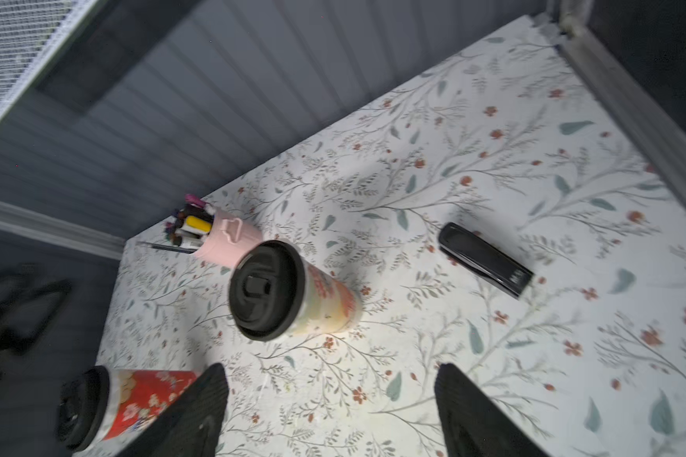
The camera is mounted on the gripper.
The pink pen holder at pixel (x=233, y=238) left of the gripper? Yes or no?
Yes
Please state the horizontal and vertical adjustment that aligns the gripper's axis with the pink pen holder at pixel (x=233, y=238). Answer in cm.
It's 18.5 centimetres to the left and 13.3 centimetres down.
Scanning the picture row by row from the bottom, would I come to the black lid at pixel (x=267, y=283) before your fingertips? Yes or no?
No.
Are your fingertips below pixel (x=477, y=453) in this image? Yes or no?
No.
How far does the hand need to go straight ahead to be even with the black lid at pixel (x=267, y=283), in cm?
12.9 centimetres more.
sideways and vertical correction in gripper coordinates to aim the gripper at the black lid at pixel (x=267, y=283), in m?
To center the black lid at pixel (x=267, y=283) on the tool axis, the gripper moves 0.063 metres to the left and 0.059 metres down.
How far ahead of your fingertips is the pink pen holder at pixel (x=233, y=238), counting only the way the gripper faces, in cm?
Approx. 34.9 centimetres.
